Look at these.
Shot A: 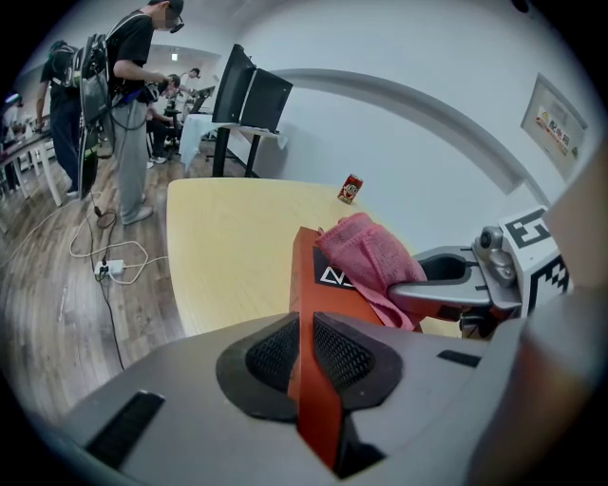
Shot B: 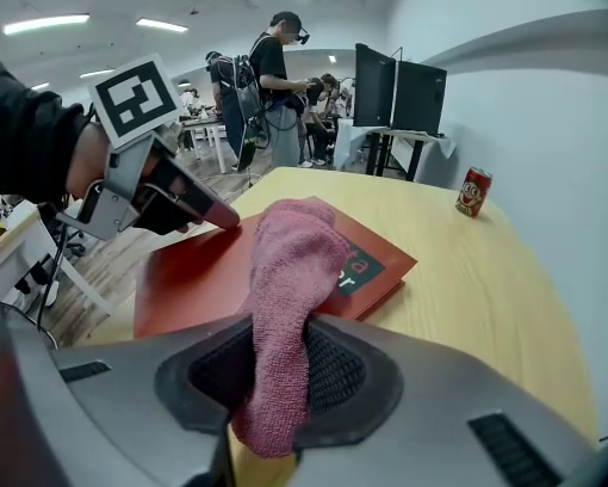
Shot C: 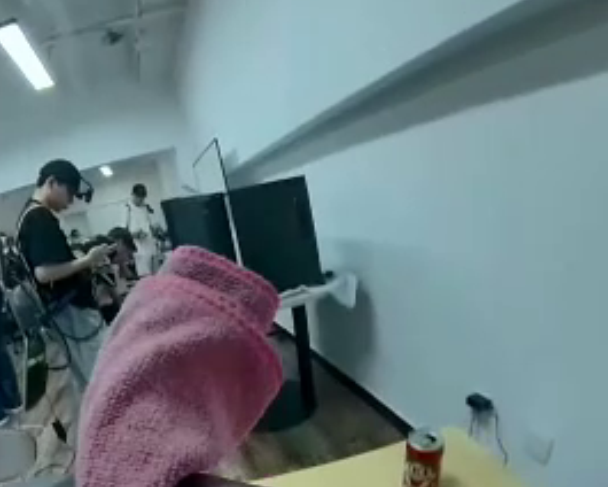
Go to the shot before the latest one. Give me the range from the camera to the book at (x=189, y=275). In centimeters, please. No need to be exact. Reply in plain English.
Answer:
Around 15 centimeters.
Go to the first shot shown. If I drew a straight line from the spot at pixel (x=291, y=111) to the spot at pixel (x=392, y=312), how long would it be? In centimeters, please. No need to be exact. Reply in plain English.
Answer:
That's roughly 193 centimeters.
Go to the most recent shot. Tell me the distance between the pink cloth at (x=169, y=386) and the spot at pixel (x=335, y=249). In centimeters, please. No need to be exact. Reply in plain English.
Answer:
approx 201 centimeters
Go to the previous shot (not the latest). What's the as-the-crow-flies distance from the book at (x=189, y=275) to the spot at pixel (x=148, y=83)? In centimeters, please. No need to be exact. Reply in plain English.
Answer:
17 centimeters or so.
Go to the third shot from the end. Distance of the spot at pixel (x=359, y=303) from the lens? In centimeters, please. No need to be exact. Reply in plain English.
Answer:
I'd estimate 14 centimeters.
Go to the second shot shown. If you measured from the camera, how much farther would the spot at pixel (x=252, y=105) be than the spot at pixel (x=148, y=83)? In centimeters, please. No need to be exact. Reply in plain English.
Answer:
The spot at pixel (x=252, y=105) is 88 centimeters farther back.
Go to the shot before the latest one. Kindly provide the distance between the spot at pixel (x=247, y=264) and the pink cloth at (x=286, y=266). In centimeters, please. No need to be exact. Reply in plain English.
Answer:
I get 8 centimeters.
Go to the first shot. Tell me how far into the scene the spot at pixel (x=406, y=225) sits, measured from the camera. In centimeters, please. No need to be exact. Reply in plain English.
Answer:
Somewhere near 90 centimeters.
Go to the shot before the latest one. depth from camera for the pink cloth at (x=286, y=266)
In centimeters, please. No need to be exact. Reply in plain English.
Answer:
Looks like 10 centimeters.
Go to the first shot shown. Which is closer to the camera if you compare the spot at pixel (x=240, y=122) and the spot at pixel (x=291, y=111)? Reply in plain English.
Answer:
The spot at pixel (x=240, y=122).
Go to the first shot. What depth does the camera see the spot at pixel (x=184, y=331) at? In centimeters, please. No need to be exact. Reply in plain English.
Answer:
Approximately 9 centimeters.
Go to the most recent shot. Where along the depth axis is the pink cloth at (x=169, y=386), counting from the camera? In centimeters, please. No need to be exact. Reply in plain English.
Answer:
Depth: 9 centimeters.
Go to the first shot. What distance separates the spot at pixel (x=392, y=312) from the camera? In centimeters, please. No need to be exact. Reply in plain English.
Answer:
Its depth is about 14 centimeters.
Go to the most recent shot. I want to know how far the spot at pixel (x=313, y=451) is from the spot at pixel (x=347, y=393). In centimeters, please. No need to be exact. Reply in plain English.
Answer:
54 centimeters
